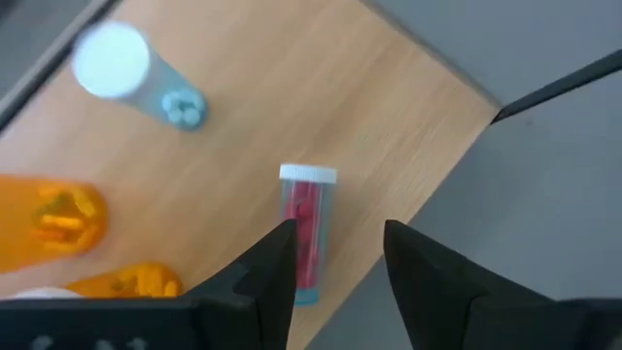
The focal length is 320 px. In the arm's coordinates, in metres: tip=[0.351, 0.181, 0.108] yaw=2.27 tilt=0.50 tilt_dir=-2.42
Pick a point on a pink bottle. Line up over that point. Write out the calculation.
Pink bottle: pixel (306, 229)
Where the gripper would land: (335, 231)
Error right in the image ~ -0.014 m
Error up in the image ~ 0.001 m
Image right, in the arm's axes = (cos(yaw), sin(yaw)) = (cos(2.27), sin(2.27)) = (-0.644, 0.765)
Image up, in the arm's axes = (-sin(yaw), cos(yaw)) = (-0.765, -0.644)
Move = error right * image right + error up * image up = -0.014 * (-0.644, 0.765) + 0.001 * (-0.765, -0.644) = (0.008, -0.011) m
Goal = tip + move = (0.351, 0.181) + (0.008, -0.011) = (0.359, 0.170) m
Length of the move = sqrt(0.008**2 + (-0.011)**2) = 0.014 m
Already lined up (within 0.02 m)? 0.014 < 0.02, so yes
